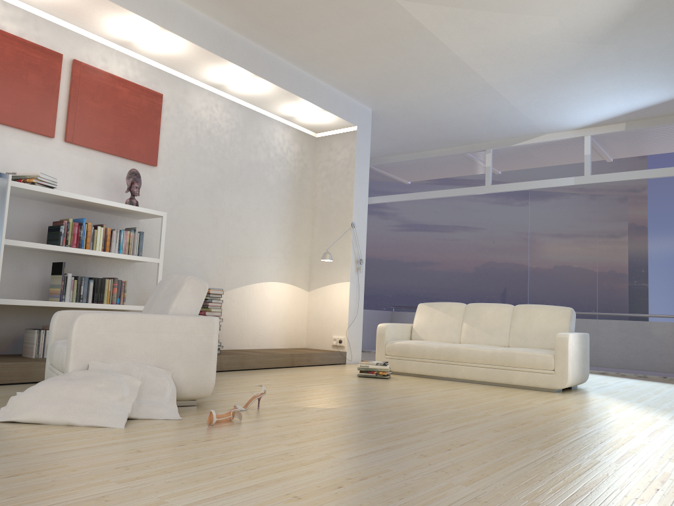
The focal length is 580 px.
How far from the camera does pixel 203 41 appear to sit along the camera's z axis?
5877 millimetres

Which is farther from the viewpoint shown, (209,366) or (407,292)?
(407,292)

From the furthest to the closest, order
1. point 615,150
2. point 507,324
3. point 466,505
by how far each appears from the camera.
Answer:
point 615,150, point 507,324, point 466,505

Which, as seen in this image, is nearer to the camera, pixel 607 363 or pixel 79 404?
pixel 79 404

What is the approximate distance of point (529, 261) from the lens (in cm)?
902

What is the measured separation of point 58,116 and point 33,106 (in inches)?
9.9

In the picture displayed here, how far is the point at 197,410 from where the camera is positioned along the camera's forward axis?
3.63 m

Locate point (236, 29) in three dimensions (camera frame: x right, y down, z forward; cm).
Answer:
(-106, -236, 619)

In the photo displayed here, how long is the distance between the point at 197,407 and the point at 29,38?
373 centimetres

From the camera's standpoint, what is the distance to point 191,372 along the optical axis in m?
3.66

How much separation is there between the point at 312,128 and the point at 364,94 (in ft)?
3.04

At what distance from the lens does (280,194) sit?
7804 millimetres

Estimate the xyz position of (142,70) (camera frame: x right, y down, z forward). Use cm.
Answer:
(-204, -192, 612)

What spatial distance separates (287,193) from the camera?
791 cm

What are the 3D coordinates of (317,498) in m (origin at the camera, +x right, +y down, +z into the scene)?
(-0.07, 0.84, 1.99)

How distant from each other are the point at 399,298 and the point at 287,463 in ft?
39.1

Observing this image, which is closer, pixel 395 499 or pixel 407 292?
pixel 395 499

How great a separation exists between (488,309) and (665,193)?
339 centimetres

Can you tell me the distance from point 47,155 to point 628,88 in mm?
6602

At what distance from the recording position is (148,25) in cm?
546

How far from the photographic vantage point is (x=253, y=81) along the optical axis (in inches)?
262

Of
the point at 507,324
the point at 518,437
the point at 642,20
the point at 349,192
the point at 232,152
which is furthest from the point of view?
the point at 349,192

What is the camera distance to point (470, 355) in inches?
239
